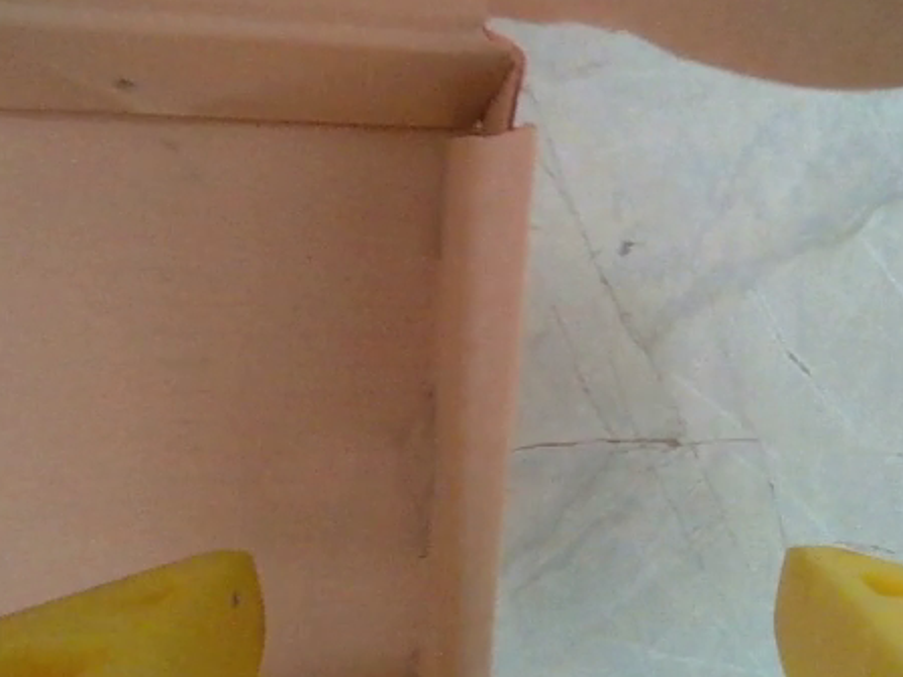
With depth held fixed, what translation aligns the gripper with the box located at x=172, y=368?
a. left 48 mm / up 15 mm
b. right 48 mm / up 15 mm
a.
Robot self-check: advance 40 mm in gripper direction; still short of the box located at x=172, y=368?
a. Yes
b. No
b.
